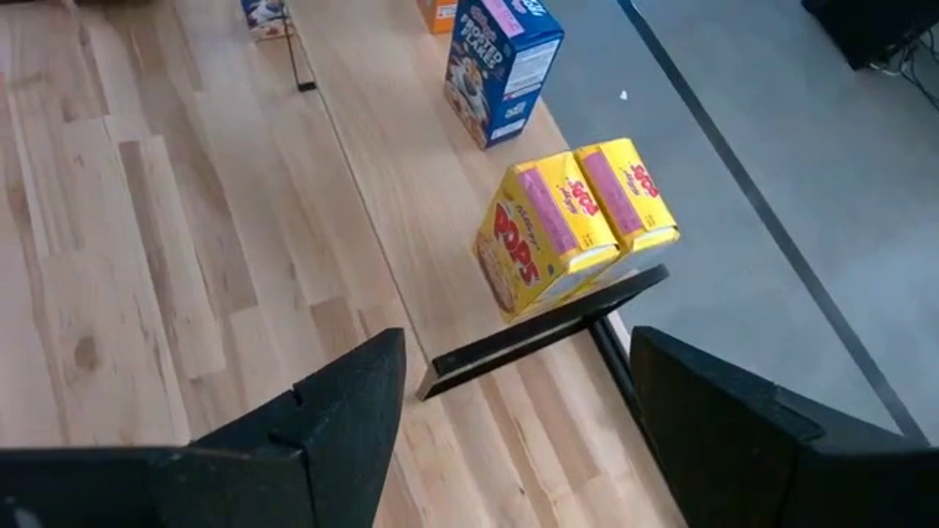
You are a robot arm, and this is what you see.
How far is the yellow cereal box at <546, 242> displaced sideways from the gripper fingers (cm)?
Around 3cm to the right.

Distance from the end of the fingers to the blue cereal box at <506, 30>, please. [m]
The gap is 0.27m.

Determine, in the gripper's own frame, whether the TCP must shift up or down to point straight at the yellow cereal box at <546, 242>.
It's down in the gripper's frame.

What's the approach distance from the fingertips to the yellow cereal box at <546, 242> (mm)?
Approx. 166mm.

